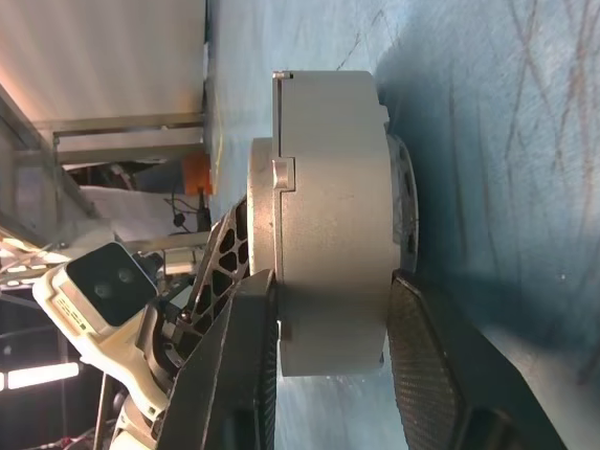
Which one is less deep in the scene, the surface at (x=260, y=302) or the surface at (x=438, y=116)? Format: JSON
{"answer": "surface at (x=260, y=302)"}
I'm trying to tell which is farther from the camera, the surface at (x=599, y=136) or the housing at (x=329, y=245). Format: JSON
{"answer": "housing at (x=329, y=245)"}
What's the z-distance of the surface at (x=589, y=151) from the camera (inches)? Format: JSON
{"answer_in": 2.8}
Is the surface at (x=271, y=305) more in the foreground than the surface at (x=312, y=112)? Format: JSON
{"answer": true}
need distance the housing at (x=329, y=245) to the surface at (x=438, y=116)
Measure in inches. Format: JSON
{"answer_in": 1.9}
Find the distance between the surface at (x=312, y=112) and the surface at (x=599, y=136). Measure in inches. Format: JSON
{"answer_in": 2.2}
what depth is the surface at (x=294, y=321) at
Measure in inches. Format: JSON
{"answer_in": 3.8}
